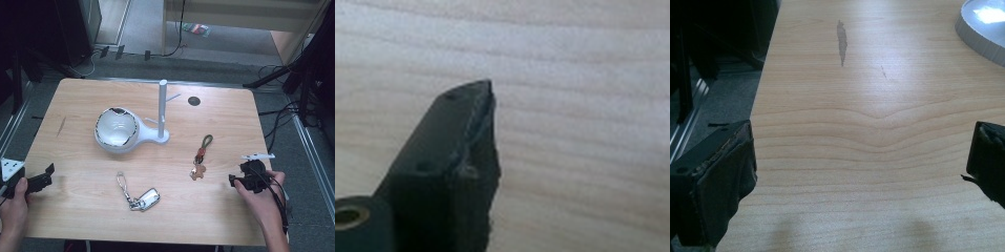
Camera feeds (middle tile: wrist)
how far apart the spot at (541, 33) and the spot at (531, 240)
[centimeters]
5.4 centimeters.
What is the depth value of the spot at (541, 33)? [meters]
0.140 meters.
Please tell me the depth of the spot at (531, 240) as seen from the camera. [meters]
0.133 meters.
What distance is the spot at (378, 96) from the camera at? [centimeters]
14.3 centimeters.
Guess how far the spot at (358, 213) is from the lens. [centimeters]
7.2 centimeters.
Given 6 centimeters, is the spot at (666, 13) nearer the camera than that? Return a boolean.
False
